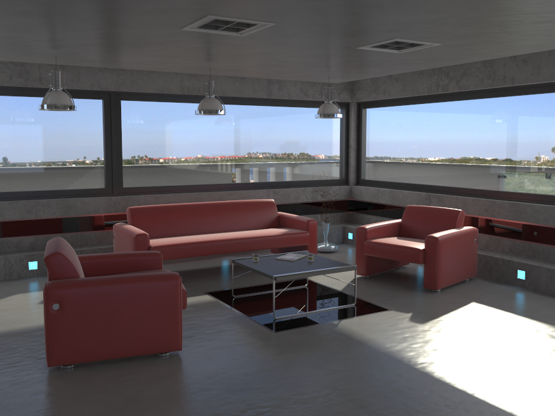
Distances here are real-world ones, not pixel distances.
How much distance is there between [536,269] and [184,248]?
417 cm

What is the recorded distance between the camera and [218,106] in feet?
22.5

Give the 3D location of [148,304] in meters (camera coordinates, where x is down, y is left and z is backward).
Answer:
(0.76, 1.01, -4.43)

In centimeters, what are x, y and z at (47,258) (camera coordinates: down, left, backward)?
(39, 177, -432)

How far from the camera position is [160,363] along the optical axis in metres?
4.42

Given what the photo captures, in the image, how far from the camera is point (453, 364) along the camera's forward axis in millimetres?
4412

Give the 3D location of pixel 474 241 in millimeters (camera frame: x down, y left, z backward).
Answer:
(423, -2461, -7051)

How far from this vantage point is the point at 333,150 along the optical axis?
10.1m

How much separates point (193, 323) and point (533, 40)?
407 cm

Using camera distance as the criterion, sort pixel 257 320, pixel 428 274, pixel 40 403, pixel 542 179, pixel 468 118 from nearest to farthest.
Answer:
pixel 40 403 < pixel 257 320 < pixel 428 274 < pixel 542 179 < pixel 468 118

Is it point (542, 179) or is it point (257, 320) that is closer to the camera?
point (257, 320)

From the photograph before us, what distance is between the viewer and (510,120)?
7450 millimetres

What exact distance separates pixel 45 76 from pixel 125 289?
429cm

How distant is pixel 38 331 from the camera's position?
5152 millimetres

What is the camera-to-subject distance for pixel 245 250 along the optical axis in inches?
286

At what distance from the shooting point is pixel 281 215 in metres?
8.40

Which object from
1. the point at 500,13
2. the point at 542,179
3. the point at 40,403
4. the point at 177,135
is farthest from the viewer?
the point at 177,135

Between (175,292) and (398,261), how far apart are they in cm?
401

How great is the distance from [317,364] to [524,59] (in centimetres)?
488

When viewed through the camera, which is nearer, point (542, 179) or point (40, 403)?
point (40, 403)

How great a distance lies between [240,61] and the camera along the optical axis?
6285 millimetres

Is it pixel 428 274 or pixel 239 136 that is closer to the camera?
pixel 428 274

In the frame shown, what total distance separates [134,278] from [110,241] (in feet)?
12.7
